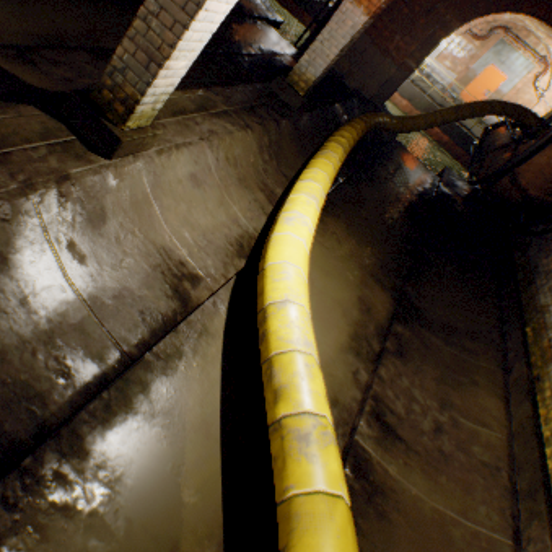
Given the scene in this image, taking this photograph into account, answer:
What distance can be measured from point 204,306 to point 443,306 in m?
4.29

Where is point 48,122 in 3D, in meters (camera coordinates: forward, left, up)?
(3.91, 1.85, 1.24)

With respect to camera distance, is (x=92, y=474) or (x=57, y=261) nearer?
(x=92, y=474)

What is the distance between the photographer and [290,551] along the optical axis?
296 cm

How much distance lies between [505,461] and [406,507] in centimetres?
138

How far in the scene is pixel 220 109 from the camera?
21.0ft

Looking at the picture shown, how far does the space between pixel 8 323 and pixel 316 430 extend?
1.95 meters

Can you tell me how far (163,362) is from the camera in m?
3.89

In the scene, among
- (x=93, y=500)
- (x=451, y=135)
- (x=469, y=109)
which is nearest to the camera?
(x=93, y=500)

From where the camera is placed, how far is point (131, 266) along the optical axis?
4.00 m

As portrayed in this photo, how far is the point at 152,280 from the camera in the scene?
411 cm

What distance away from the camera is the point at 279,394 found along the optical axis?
3.57 metres

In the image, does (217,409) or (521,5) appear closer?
(217,409)

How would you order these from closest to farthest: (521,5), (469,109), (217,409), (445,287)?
(217,409) < (445,287) < (521,5) < (469,109)

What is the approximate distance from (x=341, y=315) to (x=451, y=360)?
1.52 metres

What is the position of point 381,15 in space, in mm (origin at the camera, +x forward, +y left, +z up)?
(11750, -2476, 6169)

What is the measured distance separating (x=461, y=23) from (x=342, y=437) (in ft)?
34.0

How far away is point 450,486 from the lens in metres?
4.83

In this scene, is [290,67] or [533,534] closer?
[533,534]

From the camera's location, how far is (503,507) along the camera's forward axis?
15.7ft

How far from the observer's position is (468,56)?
24.7 m

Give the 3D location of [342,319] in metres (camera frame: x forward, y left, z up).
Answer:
(6.00, -0.70, -0.43)

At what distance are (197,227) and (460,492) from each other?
3.16m
